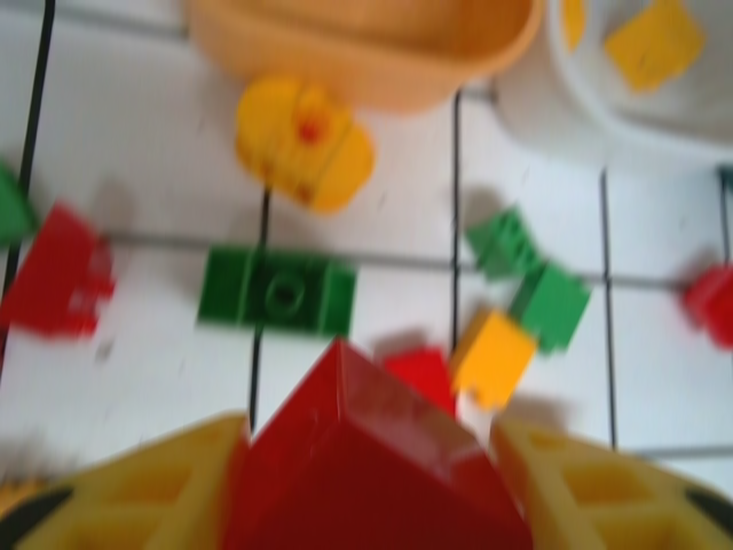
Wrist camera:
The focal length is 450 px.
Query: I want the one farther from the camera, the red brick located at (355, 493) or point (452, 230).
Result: Point (452, 230) is further away.
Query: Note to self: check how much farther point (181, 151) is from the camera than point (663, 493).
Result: by 14.3 centimeters
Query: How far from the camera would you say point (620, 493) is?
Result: I'd estimate 7.0 centimeters.
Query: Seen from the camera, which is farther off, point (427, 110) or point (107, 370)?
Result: Point (427, 110) is farther.
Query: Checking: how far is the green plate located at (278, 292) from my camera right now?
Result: Looks like 17.3 centimeters.
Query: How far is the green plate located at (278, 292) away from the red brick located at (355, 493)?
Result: I'd say 11.3 centimeters.
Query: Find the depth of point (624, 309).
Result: Around 26.7 centimeters.
